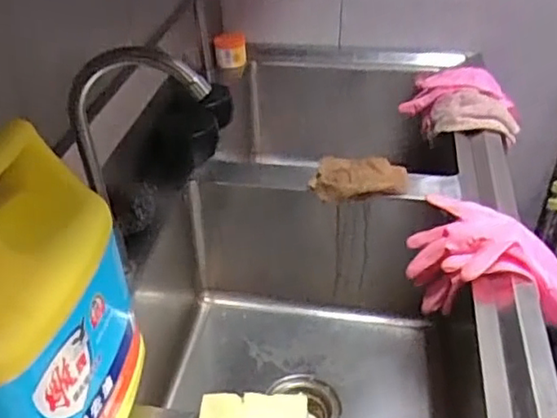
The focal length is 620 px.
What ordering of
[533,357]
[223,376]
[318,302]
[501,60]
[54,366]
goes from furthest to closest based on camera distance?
1. [501,60]
2. [318,302]
3. [223,376]
4. [533,357]
5. [54,366]

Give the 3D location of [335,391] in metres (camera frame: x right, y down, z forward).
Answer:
(0.088, 0.282, 0.966)

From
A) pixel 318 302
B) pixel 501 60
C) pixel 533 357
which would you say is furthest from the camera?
pixel 501 60

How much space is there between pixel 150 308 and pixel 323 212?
361 mm

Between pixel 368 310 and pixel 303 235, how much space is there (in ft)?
0.578

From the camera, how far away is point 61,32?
1.022 m

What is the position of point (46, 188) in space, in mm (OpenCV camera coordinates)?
(-186, -17, 495)

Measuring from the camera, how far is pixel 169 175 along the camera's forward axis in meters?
0.994

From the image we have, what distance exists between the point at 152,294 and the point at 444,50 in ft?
2.628

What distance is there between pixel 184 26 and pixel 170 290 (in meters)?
0.498

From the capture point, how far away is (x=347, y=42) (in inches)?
56.92

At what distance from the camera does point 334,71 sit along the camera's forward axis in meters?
1.377

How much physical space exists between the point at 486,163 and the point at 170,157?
0.522m

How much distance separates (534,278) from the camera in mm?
773

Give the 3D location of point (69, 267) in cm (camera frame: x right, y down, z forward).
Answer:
(-16.5, 4.6, 48.7)

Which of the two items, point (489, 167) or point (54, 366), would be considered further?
point (489, 167)

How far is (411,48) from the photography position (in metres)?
1.352

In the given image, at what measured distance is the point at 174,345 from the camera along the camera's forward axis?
1134 mm

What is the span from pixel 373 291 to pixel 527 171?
66.3 cm

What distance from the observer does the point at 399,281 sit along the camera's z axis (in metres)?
1.059

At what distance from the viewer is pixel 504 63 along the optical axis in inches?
52.77

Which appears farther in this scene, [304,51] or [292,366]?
[304,51]

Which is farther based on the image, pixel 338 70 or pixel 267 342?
pixel 338 70
